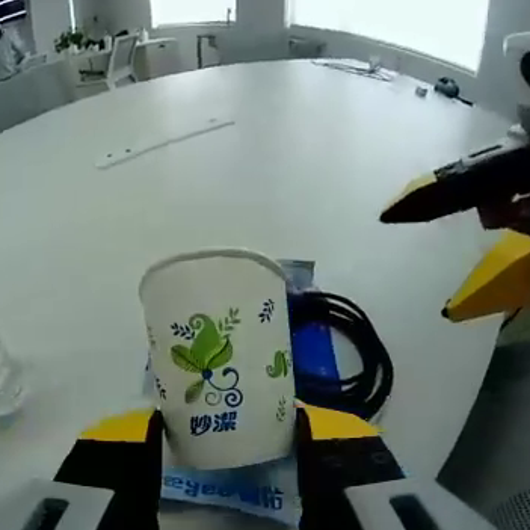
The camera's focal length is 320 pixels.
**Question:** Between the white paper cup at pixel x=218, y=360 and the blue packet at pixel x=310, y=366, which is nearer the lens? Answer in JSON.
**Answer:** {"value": "white paper cup"}

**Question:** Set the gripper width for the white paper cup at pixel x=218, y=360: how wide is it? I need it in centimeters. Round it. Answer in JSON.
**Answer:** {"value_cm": 5}

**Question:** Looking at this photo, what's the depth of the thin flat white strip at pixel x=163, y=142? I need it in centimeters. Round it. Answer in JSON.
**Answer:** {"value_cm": 52}

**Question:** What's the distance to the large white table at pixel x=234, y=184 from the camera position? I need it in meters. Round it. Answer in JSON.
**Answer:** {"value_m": 0.42}

